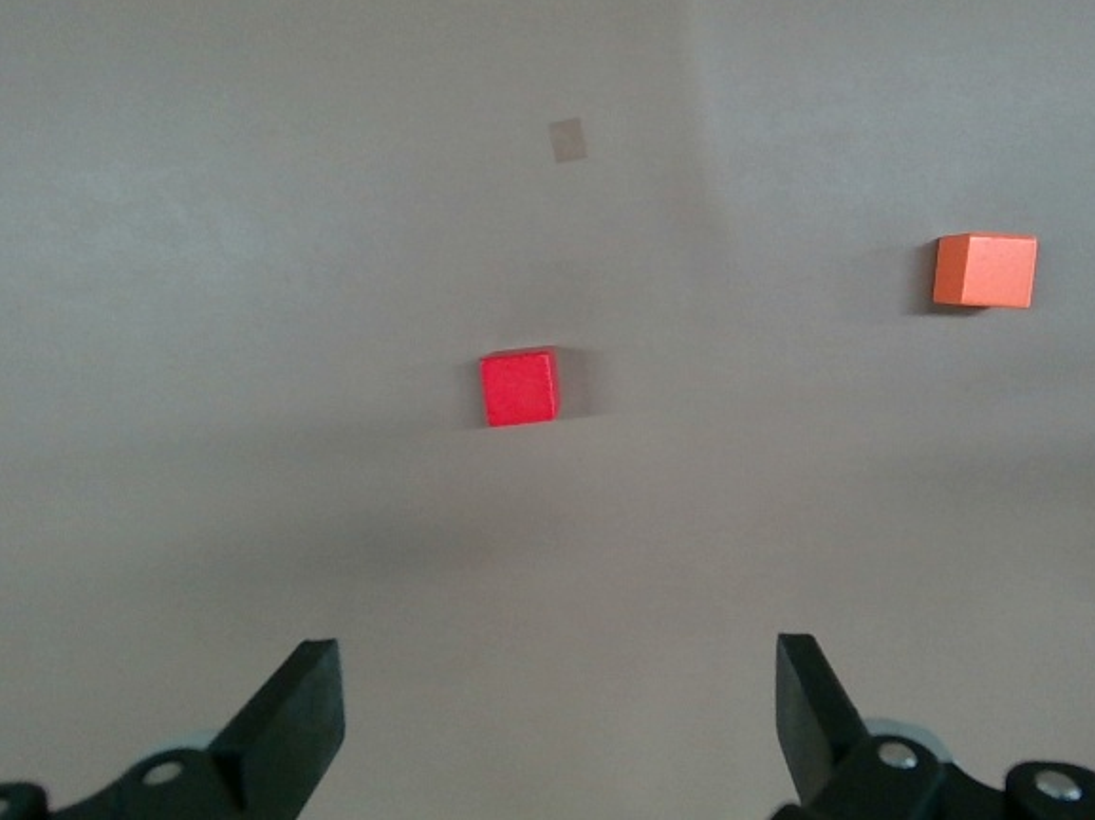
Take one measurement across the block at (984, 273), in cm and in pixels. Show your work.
Real size ≈ 5.1 cm
Edges: (982, 307), (988, 233)
Apparent size = √((988 - 982)² + (307 - 233)²) = 74 px
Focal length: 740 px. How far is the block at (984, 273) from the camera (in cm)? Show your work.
Distance = focal length · real size / apparent size = 740 · 5.1 / 74 = 51.0 cm
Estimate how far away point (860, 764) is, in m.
0.104
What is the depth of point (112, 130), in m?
0.539
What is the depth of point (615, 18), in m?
0.528
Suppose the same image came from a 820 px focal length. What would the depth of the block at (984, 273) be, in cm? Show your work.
Distance = focal length · real size / apparent size = 820 · 5.1 / 74 = 56.5 cm
